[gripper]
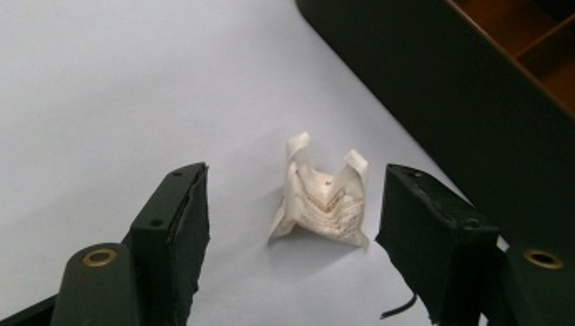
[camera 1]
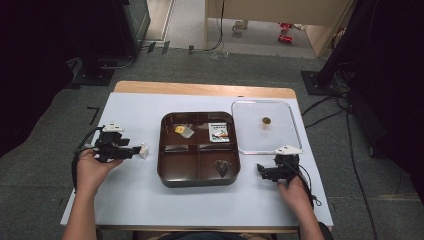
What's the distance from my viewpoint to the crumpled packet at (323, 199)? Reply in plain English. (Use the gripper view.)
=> Roughly 5.3in from the viewpoint.
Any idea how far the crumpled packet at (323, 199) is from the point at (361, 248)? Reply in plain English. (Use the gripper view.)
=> Estimated: 1.4in.
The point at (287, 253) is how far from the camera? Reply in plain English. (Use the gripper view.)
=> It's about 5.8in away.
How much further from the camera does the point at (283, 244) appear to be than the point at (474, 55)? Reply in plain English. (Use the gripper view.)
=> Depth difference is 0.8in.
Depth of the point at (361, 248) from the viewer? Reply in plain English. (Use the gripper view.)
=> 6.0in.
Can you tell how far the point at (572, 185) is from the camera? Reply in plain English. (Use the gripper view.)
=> About 4.9in from the camera.
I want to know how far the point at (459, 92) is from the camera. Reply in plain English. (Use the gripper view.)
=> Around 5.5in.
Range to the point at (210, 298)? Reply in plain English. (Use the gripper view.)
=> Roughly 5.4in.
